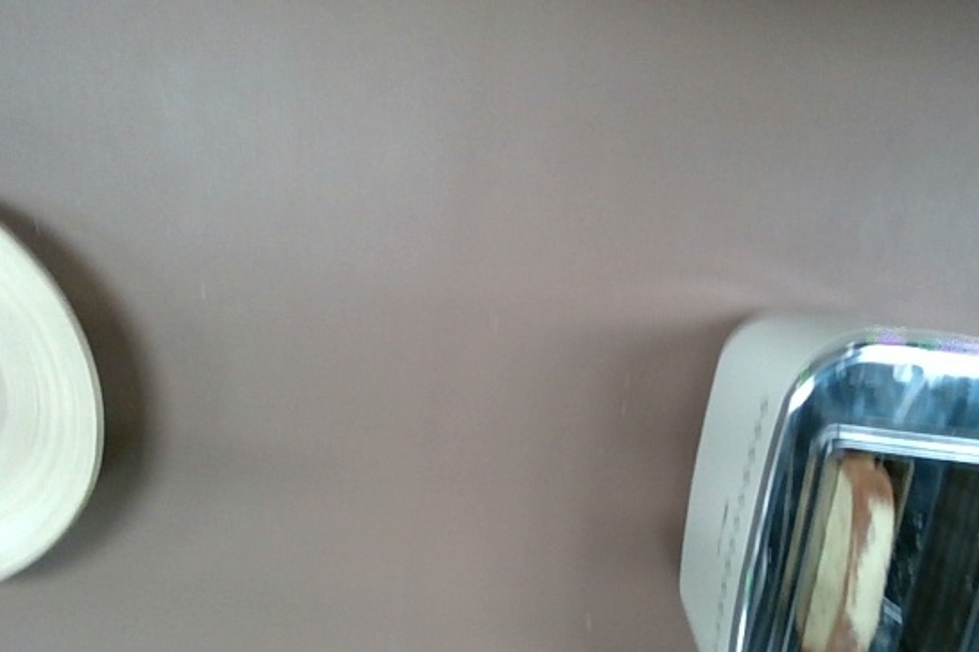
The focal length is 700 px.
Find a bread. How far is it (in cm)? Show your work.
Pixel: (852, 531)
Edge pixels: (810, 555), (886, 569)
Size in pixels = √((886 − 810)² + (569 − 555)²) = 77 px
Actual size ≈ 3.7 cm
Depth = focal length × actual size / size in pixels = 700 × 3.7 / 77 = 33.6 cm
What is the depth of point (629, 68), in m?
0.465
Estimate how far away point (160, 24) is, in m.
0.458
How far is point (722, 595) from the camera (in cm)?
39.9
